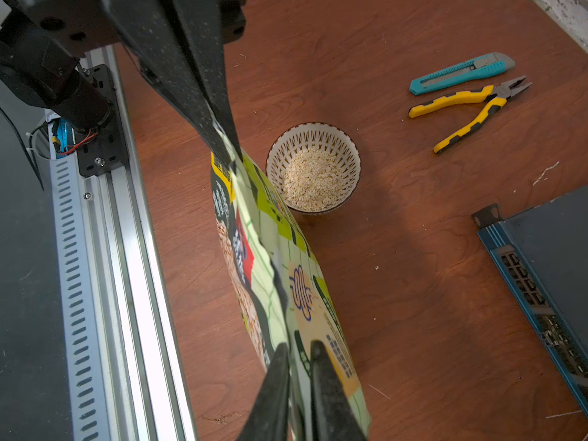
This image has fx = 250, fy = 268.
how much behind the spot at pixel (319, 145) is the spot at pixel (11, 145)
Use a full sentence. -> Subtracting the depth of the spot at pixel (319, 145) from that of the spot at pixel (11, 145) gives 8.0 cm.
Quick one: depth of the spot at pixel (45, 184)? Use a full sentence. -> The spot at pixel (45, 184) lies at roughly 38.8 cm from the camera.
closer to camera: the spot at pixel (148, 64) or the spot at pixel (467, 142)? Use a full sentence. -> Out of the spot at pixel (148, 64) and the spot at pixel (467, 142), closest to the camera is the spot at pixel (148, 64).
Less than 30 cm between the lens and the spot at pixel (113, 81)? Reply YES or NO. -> NO
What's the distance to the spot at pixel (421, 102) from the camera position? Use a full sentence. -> Along the camera's viewing axis, the spot at pixel (421, 102) is 37.6 cm out.
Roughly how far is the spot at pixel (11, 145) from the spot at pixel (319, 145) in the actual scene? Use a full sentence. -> The 3D distance between the spot at pixel (11, 145) and the spot at pixel (319, 145) comes to 49.7 cm.
